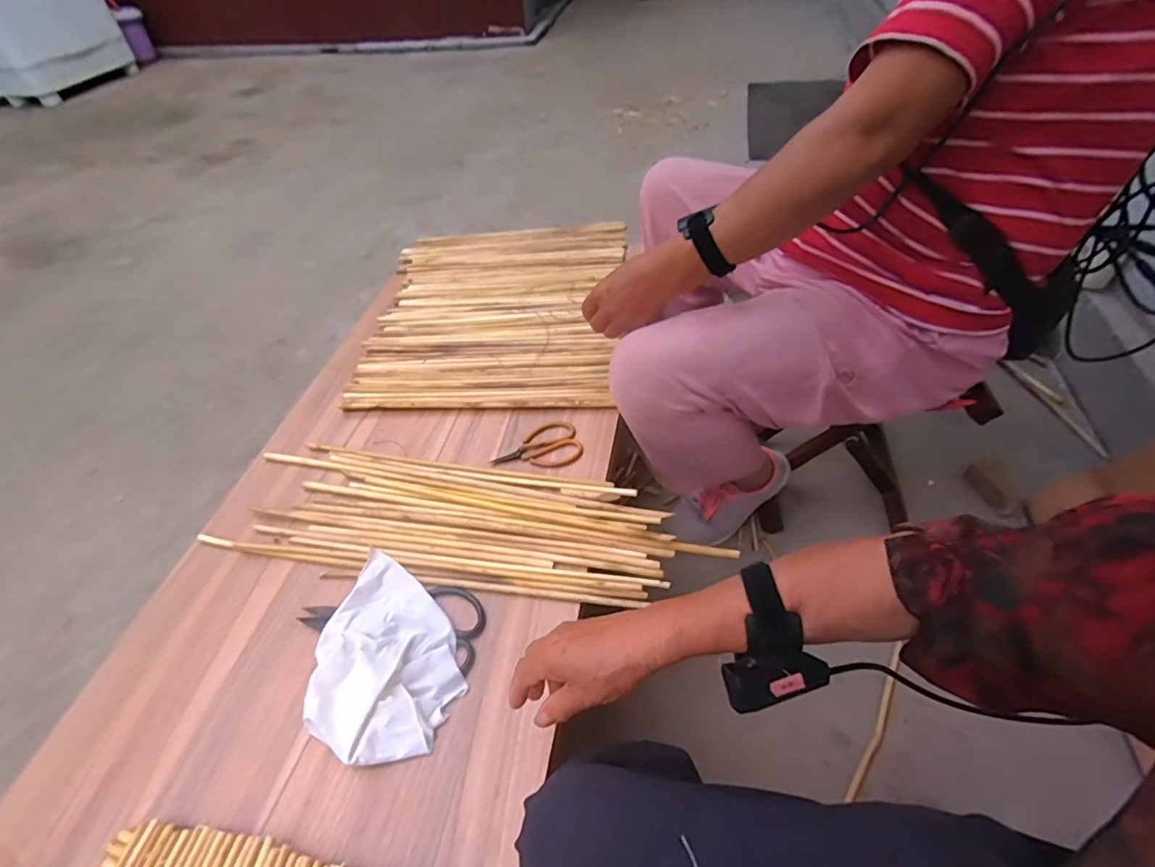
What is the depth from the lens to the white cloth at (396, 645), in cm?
55.6
